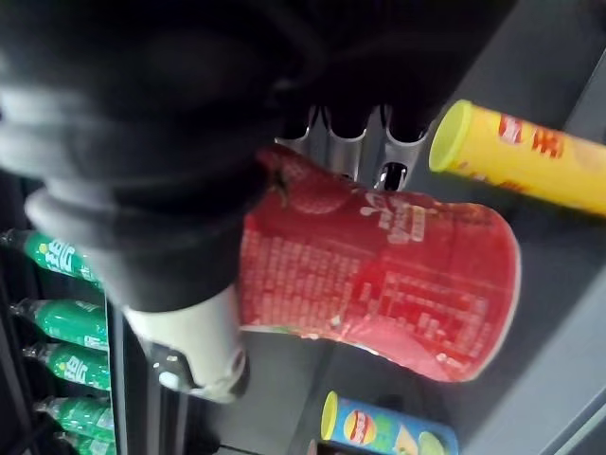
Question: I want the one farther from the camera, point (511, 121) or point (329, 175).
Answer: point (511, 121)

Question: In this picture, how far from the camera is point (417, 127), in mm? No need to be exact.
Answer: approx. 104 mm

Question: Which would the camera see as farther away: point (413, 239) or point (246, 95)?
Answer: point (413, 239)

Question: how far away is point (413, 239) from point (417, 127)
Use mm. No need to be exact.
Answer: approx. 45 mm

